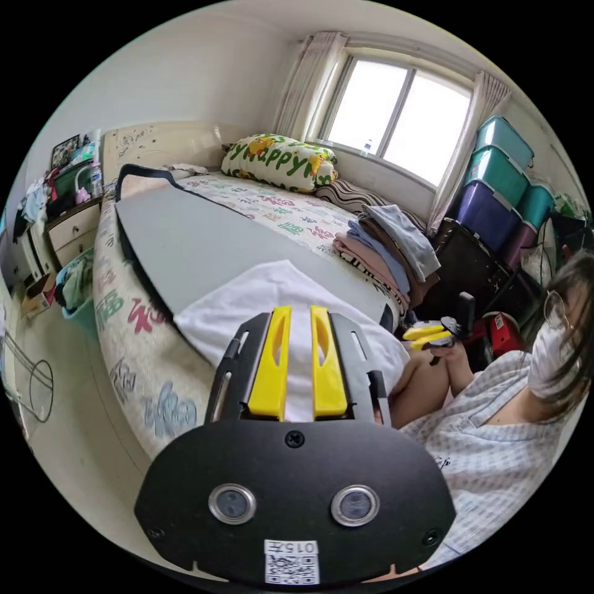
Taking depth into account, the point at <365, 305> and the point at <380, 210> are 53 centimetres apart.
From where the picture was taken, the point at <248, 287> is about 37 centimetres away.
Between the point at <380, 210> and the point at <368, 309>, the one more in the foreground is the point at <368, 309>.
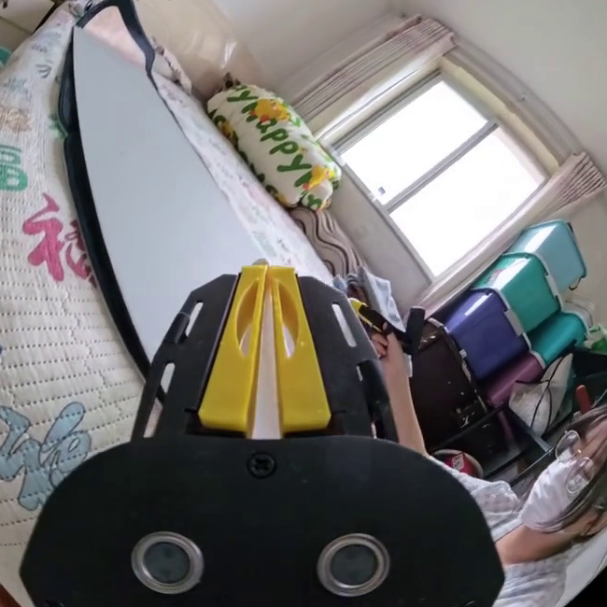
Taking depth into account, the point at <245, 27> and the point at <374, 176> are 190 centimetres apart.
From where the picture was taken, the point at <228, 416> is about 7 centimetres away.
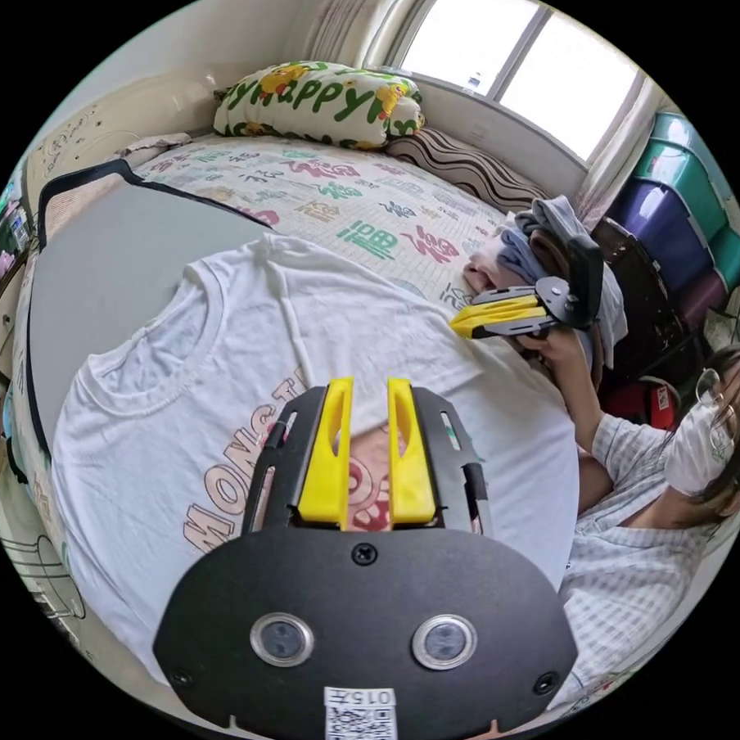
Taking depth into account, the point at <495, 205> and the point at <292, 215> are 112 centimetres apart.
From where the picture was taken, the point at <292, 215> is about 39 centimetres away.
